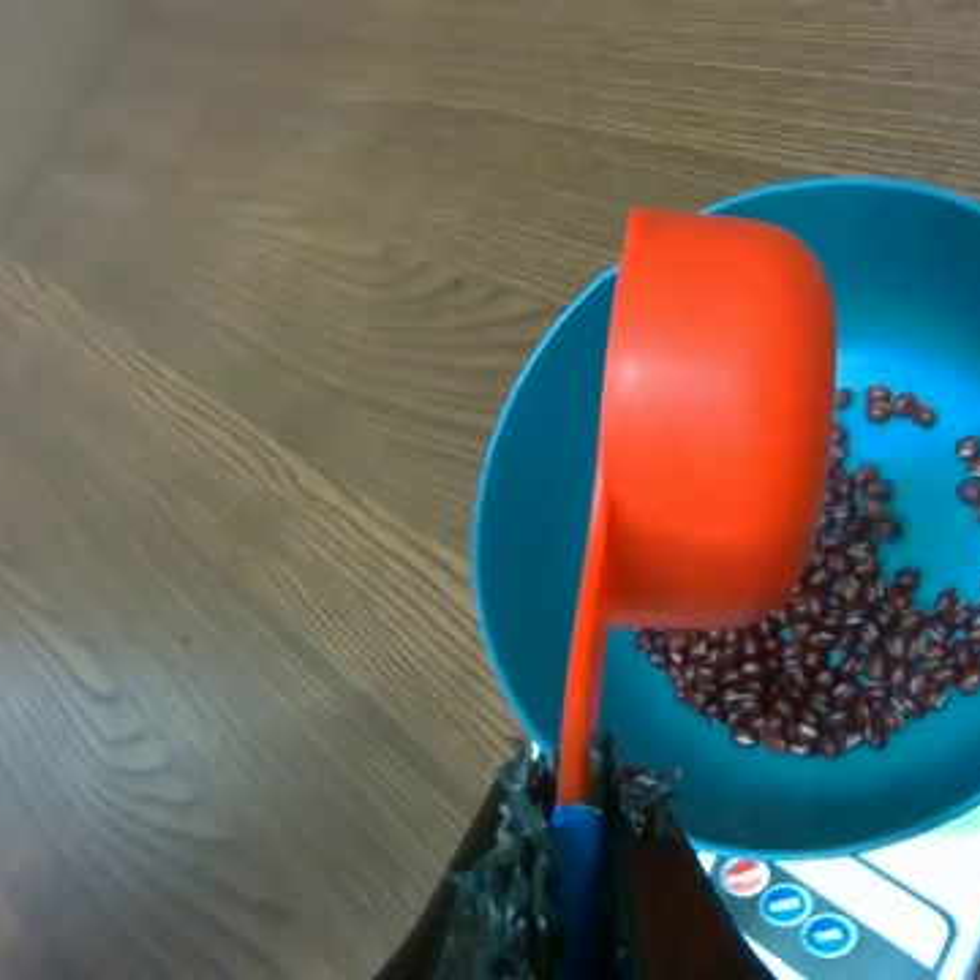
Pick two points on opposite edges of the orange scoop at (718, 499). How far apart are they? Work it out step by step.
Actual size: about 3.0 cm
Edges: (598, 485), (817, 511)
Size in pixels = sqrt((817 - 598)^2 + (511 - 485)^2) = 221 px
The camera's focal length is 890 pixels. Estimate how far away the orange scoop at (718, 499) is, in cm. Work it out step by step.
Distance from the camera = focal length * actual size / size in pixels = 890 * 3.0 / 221 = 12.1 cm
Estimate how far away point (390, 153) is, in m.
0.508
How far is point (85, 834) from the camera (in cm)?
45.2
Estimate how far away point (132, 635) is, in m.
0.485
